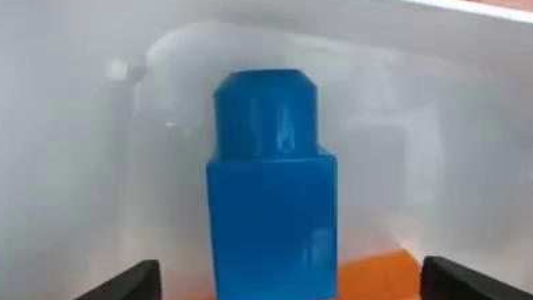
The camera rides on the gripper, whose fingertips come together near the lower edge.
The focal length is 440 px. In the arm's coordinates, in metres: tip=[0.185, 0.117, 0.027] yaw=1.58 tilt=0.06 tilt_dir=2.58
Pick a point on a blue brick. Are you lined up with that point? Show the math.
Blue brick: at (273, 225)
Where the gripper would land: (303, 282)
Offset right in the picture ≈ -0.008 m
Offset up in the picture ≈ 0.015 m
Picture right, in the arm's axes = (cos(yaw), sin(yaw)) = (cos(1.58), sin(1.58)) = (-0.009, 1.000)
Picture up, in the arm's axes = (-sin(yaw), cos(yaw)) = (-1.000, -0.009)
Move = offset right · picture right + offset up · picture up = -0.008 · (-0.009, 1.000) + 0.015 · (-1.000, -0.009) = (-0.015, -0.008) m
Target = tip + move = (0.185, 0.117) + (-0.015, -0.008) = (0.170, 0.109) m
Length of the move = √((-0.015)² + (-0.008)²) = 0.017 m
Lined up (within 0.02 m)? 0.017 < 0.02, so yes
